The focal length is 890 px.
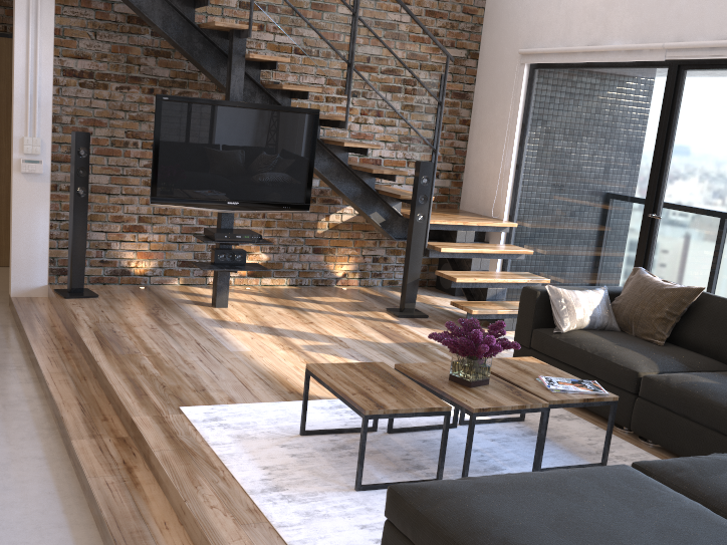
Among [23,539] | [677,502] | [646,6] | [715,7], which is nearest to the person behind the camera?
[677,502]

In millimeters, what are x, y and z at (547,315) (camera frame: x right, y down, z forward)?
(1109, 263, 5441)

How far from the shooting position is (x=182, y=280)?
730 cm

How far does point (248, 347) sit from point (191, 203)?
4.10 ft

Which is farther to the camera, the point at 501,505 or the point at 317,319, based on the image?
the point at 317,319

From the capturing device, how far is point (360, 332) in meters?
6.33

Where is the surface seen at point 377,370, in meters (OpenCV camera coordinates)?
(0.06, 0.46, 4.11)

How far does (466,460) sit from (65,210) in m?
4.27

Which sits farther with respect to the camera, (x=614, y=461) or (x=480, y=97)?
(x=480, y=97)

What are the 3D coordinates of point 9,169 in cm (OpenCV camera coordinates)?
(-329, -96, 816)

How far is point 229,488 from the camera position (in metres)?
3.49

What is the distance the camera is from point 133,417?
4.17 m

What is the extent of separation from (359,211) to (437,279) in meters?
1.31

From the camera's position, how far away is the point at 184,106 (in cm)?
607

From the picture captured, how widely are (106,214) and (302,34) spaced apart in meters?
2.08

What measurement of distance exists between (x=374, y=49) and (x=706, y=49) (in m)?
2.24

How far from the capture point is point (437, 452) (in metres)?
4.13

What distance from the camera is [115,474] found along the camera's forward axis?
3740 millimetres

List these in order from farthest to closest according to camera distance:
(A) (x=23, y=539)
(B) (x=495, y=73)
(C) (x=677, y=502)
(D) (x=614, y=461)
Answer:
(B) (x=495, y=73), (D) (x=614, y=461), (A) (x=23, y=539), (C) (x=677, y=502)

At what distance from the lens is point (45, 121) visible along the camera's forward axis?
6594mm

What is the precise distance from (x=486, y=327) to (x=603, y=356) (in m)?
2.06

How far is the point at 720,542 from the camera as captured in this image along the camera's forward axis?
2.64 m
